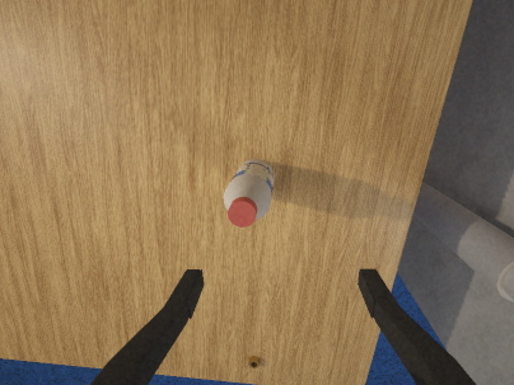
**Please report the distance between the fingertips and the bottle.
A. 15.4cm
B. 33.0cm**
A

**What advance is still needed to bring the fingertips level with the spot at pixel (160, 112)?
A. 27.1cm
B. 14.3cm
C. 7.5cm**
A

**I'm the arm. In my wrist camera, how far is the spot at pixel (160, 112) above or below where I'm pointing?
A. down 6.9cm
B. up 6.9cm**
B

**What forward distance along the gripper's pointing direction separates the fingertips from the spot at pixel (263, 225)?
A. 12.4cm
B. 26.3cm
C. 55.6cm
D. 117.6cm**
B

